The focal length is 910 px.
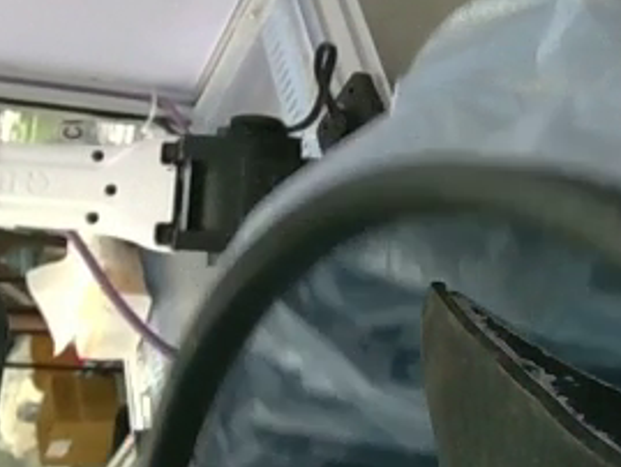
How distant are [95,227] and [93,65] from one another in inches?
15.31

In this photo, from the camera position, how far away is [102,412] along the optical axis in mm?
3688

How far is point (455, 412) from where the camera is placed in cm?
13.0

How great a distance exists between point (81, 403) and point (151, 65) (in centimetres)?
303.0

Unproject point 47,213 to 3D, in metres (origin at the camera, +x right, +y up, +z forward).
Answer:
(-0.152, 0.011, 0.511)

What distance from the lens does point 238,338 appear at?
217mm

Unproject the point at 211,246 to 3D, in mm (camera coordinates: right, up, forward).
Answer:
(-57, -7, 513)

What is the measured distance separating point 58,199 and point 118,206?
35mm

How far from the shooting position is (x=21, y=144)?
51.1cm

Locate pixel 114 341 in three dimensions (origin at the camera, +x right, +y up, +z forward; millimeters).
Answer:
(-222, -120, 1012)

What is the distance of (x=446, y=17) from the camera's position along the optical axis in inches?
21.99

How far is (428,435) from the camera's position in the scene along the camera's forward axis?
8.96 inches

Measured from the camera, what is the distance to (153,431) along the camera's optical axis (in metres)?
0.228

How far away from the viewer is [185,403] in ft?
0.730

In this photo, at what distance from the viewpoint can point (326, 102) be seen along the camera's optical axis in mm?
642
